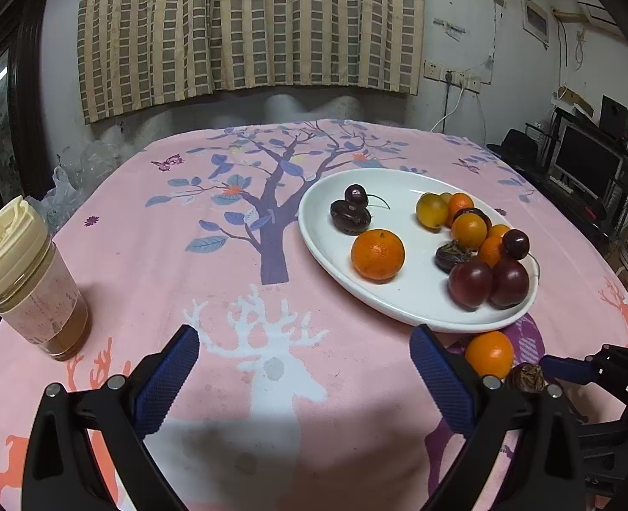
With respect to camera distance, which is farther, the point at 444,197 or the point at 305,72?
the point at 305,72

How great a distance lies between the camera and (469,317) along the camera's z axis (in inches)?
7.16

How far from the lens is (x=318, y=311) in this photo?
0.633 feet

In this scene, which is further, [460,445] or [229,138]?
[229,138]

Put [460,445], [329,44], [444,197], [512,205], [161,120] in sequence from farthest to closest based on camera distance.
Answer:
[161,120] → [329,44] → [512,205] → [444,197] → [460,445]

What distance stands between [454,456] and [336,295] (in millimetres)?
151

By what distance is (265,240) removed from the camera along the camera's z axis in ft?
0.835

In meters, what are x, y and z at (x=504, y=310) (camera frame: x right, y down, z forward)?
(0.163, 0.047, 0.176)

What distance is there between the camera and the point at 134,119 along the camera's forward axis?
2.706 feet

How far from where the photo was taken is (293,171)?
0.381m

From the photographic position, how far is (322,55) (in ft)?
2.470

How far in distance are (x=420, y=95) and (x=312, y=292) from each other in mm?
1154

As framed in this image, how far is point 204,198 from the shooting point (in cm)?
31.8

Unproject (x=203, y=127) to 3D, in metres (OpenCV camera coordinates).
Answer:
(-0.458, -0.537, 0.924)

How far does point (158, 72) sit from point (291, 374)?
1.010 meters

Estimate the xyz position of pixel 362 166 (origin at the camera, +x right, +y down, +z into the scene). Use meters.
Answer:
(0.080, -0.145, 0.405)

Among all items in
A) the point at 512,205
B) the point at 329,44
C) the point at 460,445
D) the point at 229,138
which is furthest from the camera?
the point at 329,44

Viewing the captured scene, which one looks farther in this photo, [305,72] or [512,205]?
[305,72]

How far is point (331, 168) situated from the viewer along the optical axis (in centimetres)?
39.3

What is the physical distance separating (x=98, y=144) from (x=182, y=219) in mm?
1094

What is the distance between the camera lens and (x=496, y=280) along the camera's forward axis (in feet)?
0.575

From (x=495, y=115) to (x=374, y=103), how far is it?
0.708 m

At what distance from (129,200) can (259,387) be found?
333 mm
